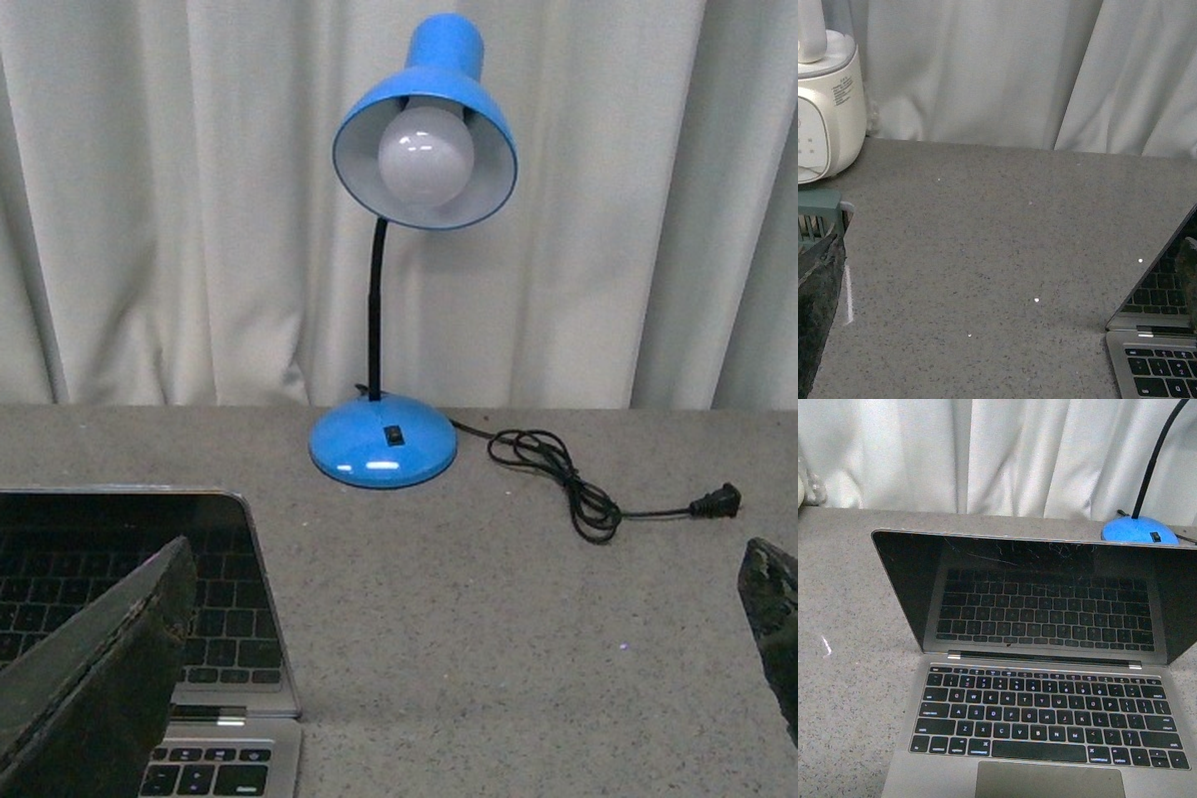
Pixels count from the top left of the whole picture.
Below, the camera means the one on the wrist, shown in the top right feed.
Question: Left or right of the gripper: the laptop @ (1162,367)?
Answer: Right!

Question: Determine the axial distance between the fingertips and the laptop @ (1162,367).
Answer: 15.1 centimetres or so.

